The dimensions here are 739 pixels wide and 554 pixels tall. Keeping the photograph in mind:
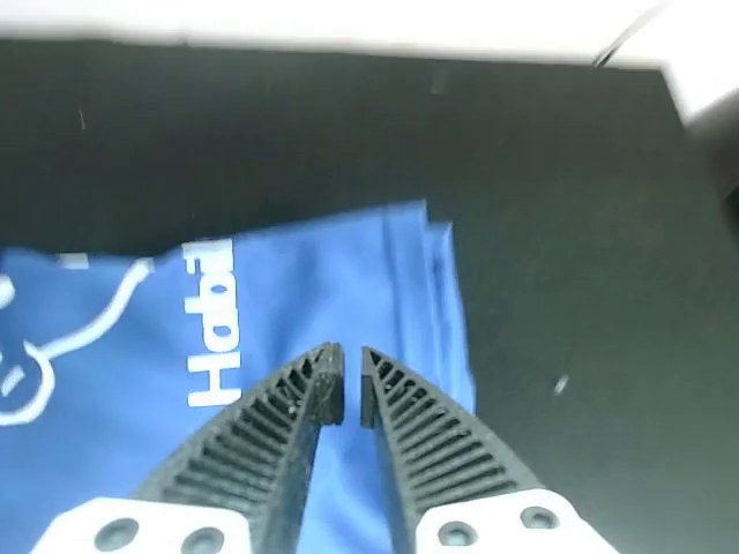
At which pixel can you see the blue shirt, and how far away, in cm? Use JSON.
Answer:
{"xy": [290, 335], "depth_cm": 26.4}

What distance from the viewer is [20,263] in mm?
244

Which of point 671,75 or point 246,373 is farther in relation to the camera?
point 671,75

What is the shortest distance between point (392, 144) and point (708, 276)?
225mm

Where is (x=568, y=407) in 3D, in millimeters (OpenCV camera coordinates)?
(101, 72, 286)

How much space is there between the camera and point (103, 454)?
0.227 metres

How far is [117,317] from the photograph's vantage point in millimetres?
246

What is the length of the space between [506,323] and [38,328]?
0.765 feet

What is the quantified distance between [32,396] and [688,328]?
0.357 m

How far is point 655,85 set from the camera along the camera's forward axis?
1.319ft

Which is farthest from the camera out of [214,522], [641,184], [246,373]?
[641,184]

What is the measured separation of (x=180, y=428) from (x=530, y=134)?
0.908 ft

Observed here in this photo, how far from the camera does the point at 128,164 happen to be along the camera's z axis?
274 millimetres

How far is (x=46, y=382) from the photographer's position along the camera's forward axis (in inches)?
9.07

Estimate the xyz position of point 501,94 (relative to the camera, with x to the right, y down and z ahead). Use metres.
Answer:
(0.081, -0.126, 0.359)

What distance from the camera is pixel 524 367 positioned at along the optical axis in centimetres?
28.8

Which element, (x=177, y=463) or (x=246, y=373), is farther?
(x=246, y=373)

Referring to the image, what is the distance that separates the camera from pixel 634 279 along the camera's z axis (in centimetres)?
32.8
